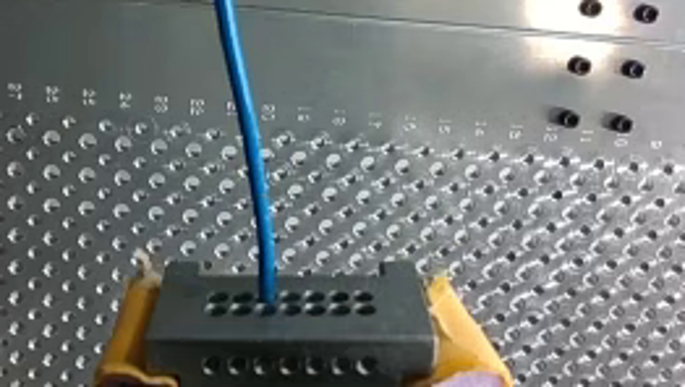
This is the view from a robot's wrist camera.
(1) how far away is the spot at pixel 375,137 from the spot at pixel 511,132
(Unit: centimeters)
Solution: I get 7.7 centimeters.
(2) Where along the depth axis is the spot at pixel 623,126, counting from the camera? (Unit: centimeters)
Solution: 45.4 centimeters from the camera.
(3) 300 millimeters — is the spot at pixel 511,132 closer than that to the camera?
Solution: No.
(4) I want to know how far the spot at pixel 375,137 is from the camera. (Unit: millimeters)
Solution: It's 447 millimeters away.
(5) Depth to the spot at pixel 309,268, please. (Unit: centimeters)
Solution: 46.9 centimeters, roughly.
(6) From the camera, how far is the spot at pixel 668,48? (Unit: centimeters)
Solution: Roughly 44.7 centimeters from the viewpoint.
